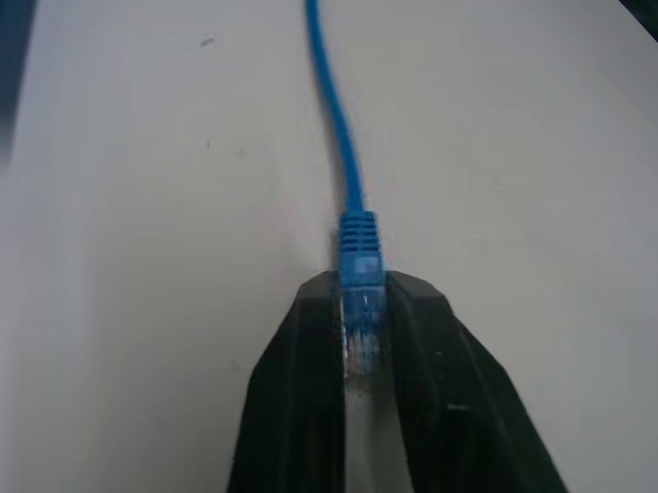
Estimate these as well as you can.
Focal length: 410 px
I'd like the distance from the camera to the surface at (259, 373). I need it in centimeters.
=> About 6.6 cm
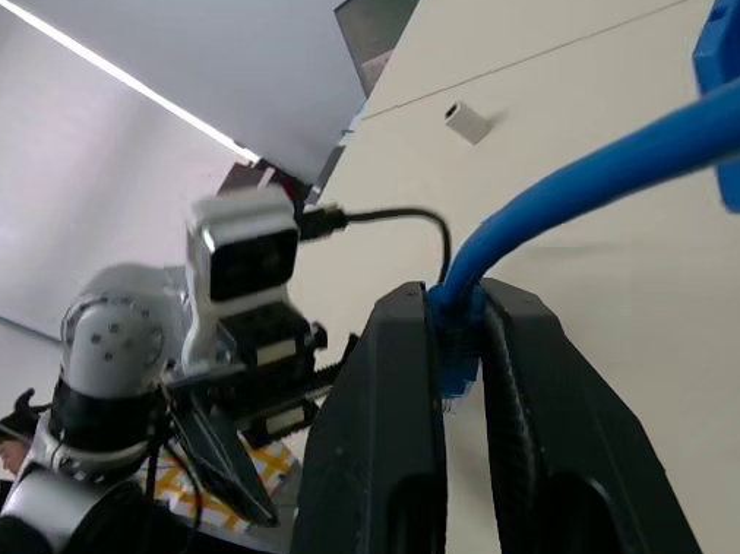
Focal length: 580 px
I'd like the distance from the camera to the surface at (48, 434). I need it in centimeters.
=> About 35.3 cm
